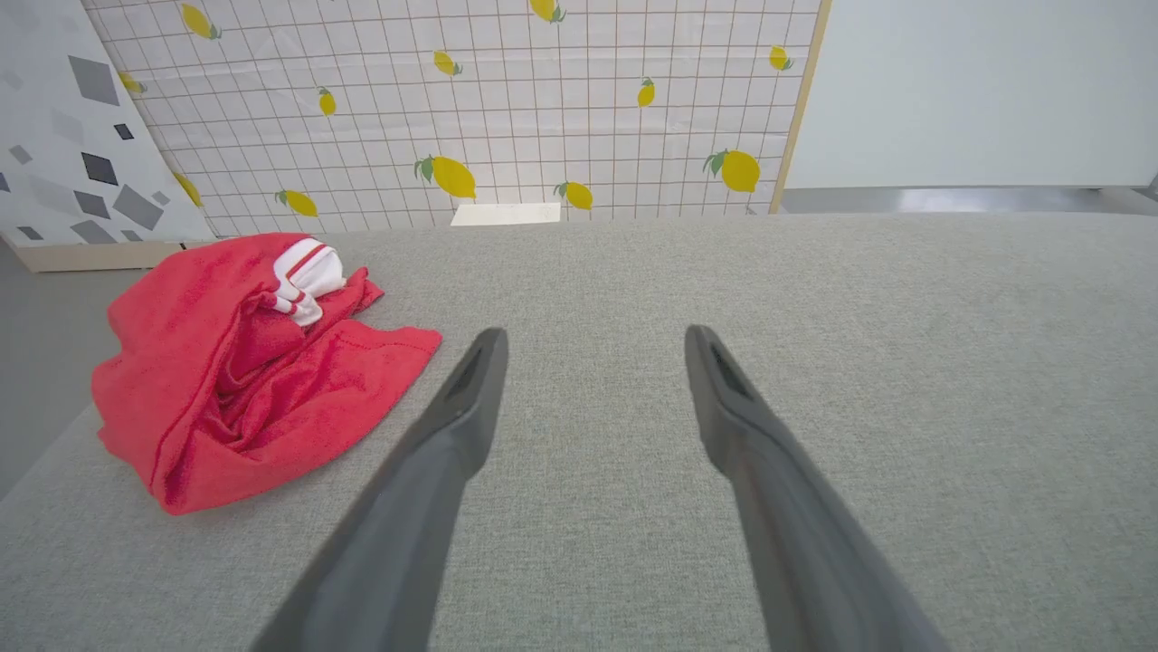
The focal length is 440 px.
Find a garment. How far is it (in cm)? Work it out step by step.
Location: (251, 381)
Endpoints: (135, 467), (341, 271)
Apparent size = √((341 - 135)² + (467 - 271)²) = 284 px
Physical size ≈ 15.8 cm
Distance = focal length · physical size / apparent size = 440 · 15.8 / 284 = 24.5 cm
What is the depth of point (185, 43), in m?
0.733
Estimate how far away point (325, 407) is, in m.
0.233
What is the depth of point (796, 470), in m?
0.066
